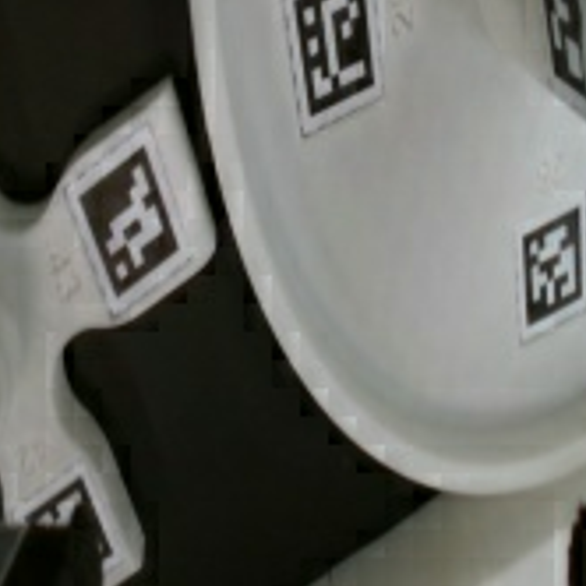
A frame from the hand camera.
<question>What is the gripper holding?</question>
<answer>The gripper doesn't appear to be holding anything.</answer>
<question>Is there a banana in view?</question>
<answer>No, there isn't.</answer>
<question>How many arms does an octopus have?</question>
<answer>An octopus has eight arms.</answer>
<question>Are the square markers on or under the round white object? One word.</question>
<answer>On</answer>
<question>If you measured straight from pixel (323,33) to the disc at (435,164) with a ruler, what would you get? Report lengths in centimeters. Round it. Just the number.</question>
<answer>4</answer>
